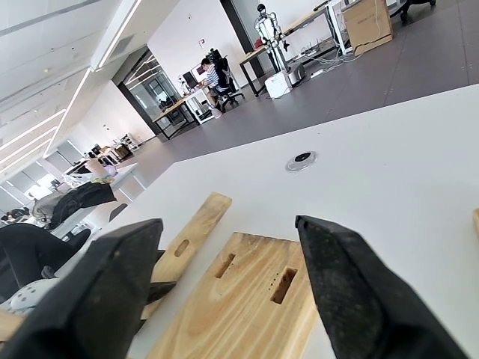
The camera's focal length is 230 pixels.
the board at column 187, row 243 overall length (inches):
7
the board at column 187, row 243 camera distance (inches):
14
